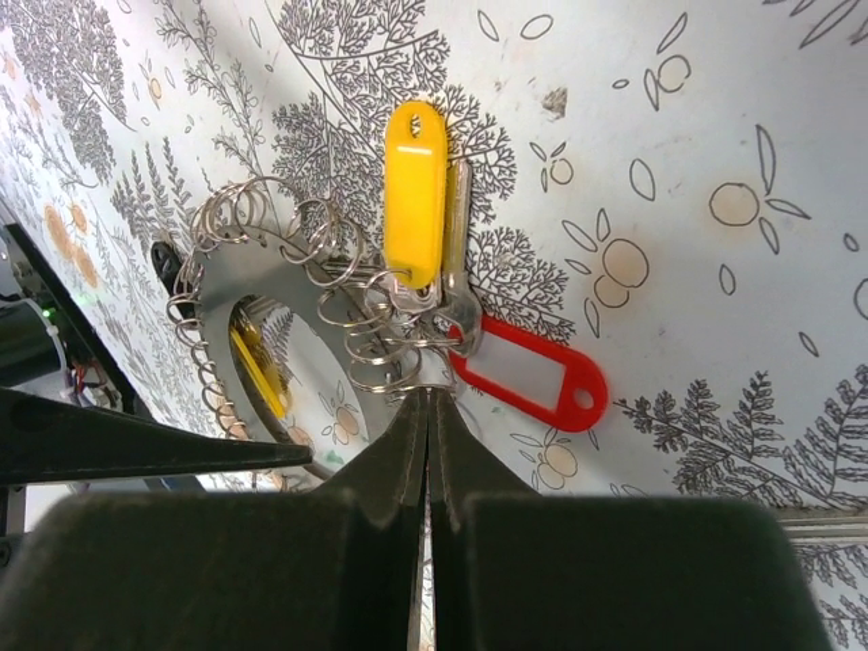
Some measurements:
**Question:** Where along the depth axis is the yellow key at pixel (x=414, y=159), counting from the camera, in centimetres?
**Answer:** Its depth is about 13.6 centimetres.

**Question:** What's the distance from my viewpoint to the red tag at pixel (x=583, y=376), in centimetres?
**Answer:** Its depth is about 13.1 centimetres.

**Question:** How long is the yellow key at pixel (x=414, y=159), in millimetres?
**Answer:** I'd guess 48 millimetres.

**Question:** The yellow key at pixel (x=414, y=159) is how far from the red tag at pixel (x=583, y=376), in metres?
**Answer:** 0.069 metres or so.

